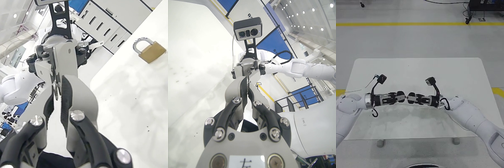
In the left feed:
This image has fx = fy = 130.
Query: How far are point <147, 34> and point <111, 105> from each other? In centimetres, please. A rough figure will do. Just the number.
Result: 23
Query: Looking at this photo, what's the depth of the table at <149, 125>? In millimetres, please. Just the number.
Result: 247
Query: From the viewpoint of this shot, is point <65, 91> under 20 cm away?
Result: yes
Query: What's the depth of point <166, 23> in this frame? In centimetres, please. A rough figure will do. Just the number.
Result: 38
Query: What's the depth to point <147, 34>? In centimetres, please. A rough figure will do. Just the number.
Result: 42
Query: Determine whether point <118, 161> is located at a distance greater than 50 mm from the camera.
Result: yes
